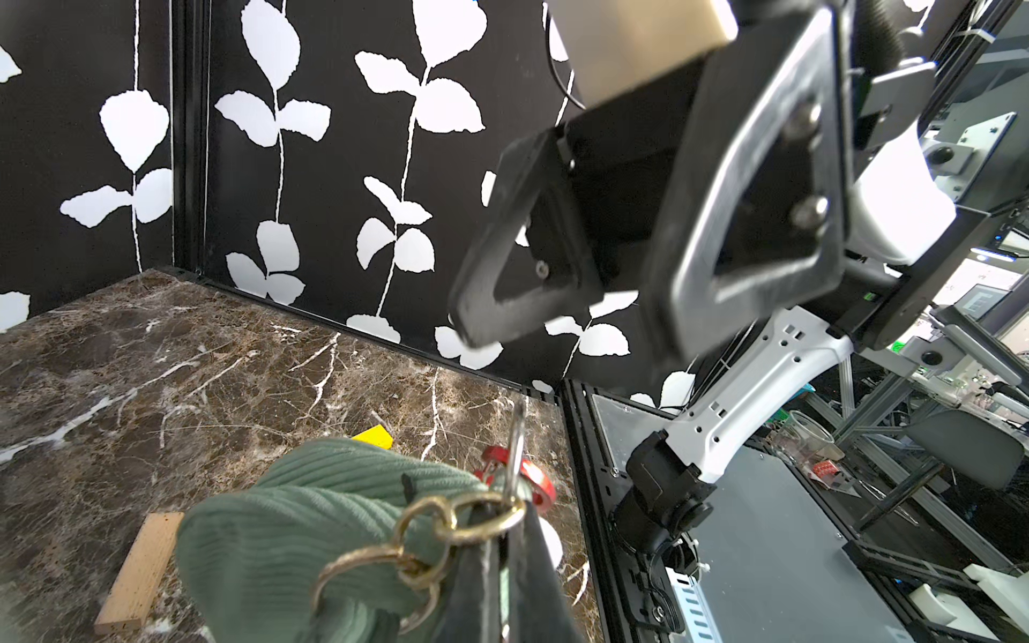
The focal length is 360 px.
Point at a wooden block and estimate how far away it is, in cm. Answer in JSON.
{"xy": [130, 599], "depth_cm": 25.9}
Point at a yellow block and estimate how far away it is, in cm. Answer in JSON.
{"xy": [380, 434], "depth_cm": 45.0}
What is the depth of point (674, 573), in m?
0.461
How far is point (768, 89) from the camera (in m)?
0.071
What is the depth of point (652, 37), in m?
0.110
